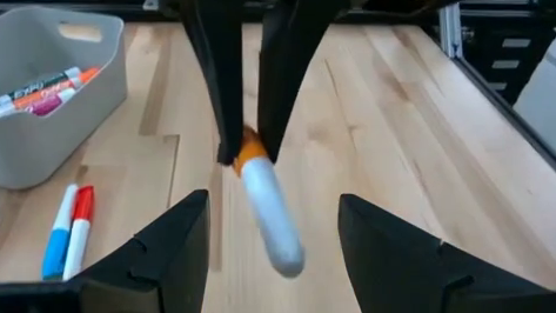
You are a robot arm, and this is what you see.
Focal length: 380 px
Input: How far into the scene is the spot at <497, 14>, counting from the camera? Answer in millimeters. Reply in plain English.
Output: The depth is 634 mm.
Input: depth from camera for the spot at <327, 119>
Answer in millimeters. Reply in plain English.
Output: Estimated at 417 mm.
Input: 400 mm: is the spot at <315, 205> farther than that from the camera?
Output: No.
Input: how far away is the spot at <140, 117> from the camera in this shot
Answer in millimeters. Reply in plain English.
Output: 395 mm from the camera.
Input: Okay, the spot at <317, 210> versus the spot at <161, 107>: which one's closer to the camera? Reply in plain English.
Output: Should be the spot at <317, 210>.
